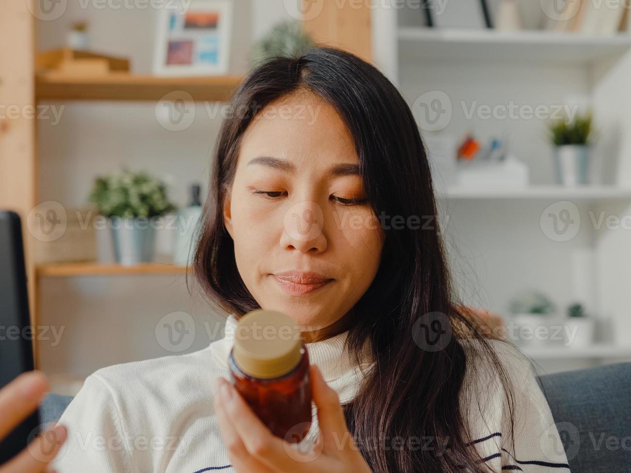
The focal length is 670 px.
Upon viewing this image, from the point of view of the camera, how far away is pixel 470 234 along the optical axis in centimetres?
241

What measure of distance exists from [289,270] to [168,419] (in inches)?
9.9

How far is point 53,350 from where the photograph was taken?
2230 mm

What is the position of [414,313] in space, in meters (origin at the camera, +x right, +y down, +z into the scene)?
(0.14, 0.11, 0.96)

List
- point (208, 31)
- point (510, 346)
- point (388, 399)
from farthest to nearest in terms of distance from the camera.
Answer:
point (208, 31) > point (510, 346) > point (388, 399)

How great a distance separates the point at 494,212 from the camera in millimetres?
2437

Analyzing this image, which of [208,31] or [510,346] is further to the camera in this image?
[208,31]

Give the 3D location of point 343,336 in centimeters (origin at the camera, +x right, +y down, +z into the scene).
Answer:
(4, 14, 95)

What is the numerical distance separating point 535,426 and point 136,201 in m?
1.40

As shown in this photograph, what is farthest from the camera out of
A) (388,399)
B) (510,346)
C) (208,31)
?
(208,31)

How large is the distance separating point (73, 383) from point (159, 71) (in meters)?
1.00

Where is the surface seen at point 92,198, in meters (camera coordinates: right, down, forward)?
(-0.68, -0.12, 2.00)

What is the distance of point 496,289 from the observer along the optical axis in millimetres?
2435

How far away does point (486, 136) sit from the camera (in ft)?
7.89

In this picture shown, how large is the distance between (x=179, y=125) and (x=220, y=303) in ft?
4.64

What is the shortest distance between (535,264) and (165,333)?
4.42ft

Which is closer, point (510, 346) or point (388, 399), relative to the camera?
point (388, 399)

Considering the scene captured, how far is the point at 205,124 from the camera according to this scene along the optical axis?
234 cm

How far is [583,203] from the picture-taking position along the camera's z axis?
8.01 feet

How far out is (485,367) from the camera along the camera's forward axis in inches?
37.7

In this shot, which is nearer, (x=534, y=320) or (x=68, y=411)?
(x=68, y=411)

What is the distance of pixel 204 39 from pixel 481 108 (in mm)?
1006

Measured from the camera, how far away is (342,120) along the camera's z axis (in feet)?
2.90
